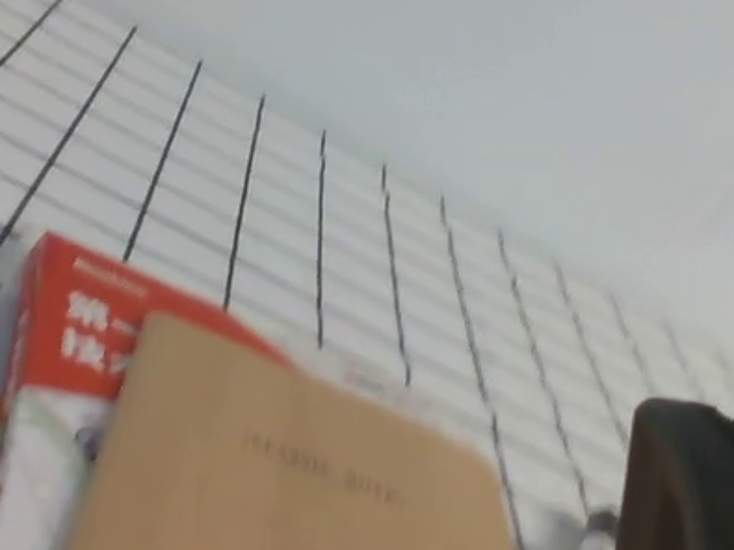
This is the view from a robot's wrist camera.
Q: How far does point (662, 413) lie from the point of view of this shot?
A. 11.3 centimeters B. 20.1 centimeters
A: A
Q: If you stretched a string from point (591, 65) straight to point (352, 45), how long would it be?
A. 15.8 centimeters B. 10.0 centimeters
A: A
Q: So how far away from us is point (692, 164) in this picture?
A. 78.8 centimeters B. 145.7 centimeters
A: A
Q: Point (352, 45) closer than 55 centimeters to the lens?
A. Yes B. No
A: B
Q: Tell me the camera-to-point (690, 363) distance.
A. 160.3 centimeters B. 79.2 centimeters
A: B
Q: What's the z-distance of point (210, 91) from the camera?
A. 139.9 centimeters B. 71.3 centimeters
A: B
